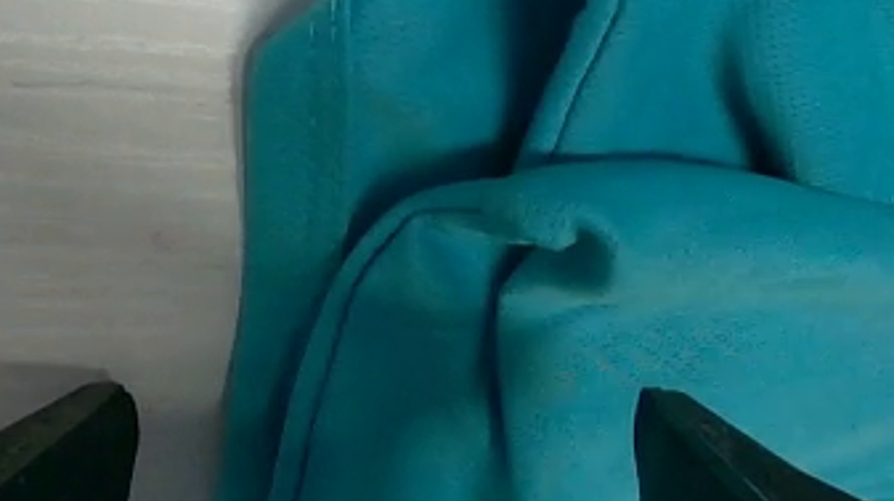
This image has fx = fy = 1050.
Q: Check whether the teal cloth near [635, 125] sits less than 0.03 metres away from the jaw tips. Return a boolean.
A: False
